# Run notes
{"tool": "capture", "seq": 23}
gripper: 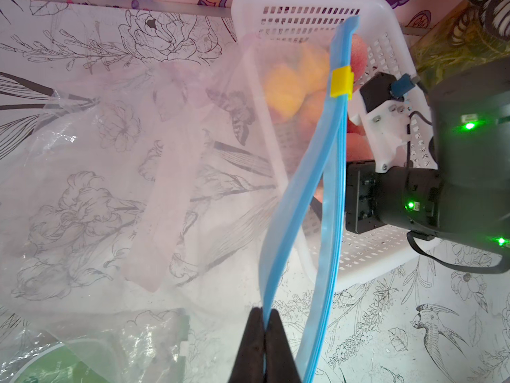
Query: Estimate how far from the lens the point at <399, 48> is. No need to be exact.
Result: 346 mm.
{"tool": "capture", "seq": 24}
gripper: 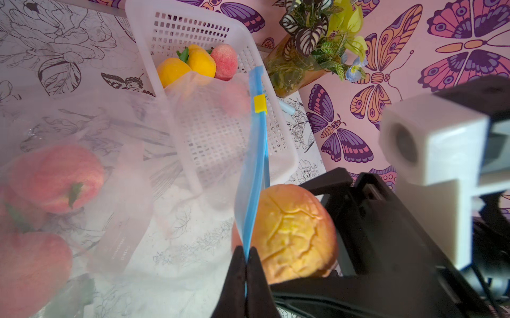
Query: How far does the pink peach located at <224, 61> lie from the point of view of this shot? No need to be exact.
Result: 396 mm.
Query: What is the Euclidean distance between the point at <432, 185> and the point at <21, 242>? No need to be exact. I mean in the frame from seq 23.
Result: 418 mm.
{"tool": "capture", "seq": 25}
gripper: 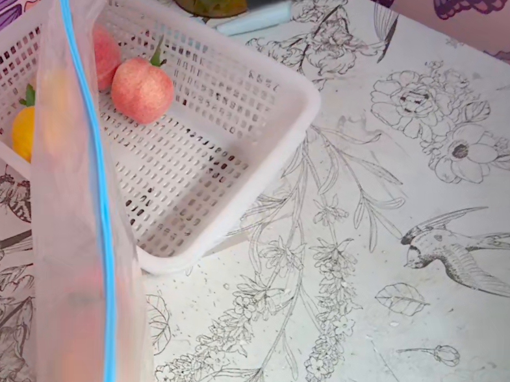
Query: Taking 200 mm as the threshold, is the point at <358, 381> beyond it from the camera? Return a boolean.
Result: True
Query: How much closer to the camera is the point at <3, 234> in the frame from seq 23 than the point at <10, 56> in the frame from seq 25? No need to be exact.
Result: 225 mm.
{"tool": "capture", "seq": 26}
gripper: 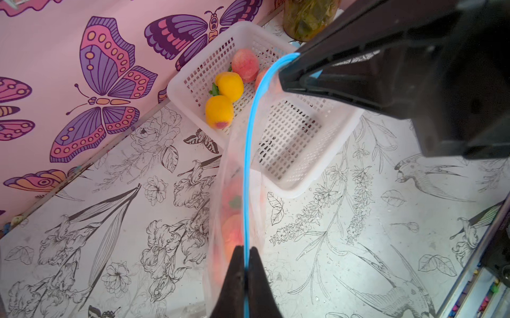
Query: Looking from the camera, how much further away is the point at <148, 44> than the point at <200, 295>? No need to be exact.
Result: 54 mm.
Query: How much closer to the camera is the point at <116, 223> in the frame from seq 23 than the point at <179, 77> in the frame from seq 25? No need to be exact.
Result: 275 mm.
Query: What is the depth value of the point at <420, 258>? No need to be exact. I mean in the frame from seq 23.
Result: 415 mm.
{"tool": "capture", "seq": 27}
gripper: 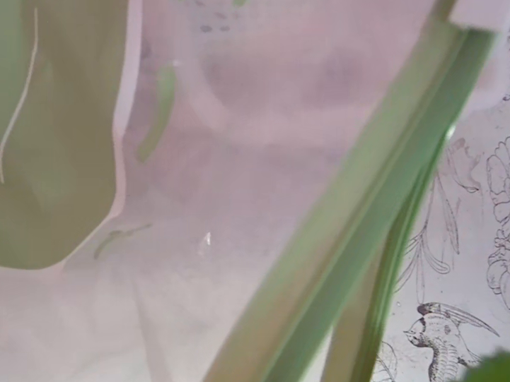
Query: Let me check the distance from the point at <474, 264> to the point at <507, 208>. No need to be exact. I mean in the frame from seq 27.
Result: 83 mm.
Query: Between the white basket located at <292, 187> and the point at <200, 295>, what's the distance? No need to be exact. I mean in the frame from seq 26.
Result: 269 mm.
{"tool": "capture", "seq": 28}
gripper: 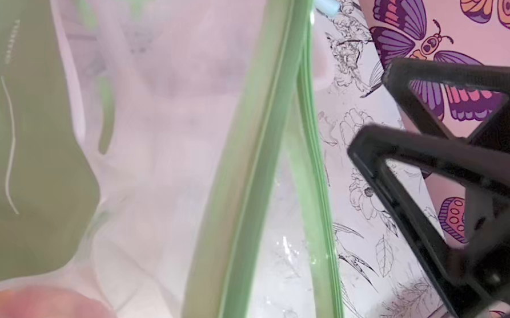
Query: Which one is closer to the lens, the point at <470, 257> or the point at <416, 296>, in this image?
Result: The point at <470, 257>.
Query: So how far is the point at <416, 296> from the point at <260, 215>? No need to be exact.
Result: 585 mm.
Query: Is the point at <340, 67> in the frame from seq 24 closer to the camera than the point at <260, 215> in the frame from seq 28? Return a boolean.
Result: False
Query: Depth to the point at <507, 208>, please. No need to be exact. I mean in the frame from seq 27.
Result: 535 mm.
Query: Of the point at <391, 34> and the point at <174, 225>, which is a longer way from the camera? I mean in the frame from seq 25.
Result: The point at <391, 34>.
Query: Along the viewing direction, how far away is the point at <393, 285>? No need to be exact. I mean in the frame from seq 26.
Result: 335 mm.
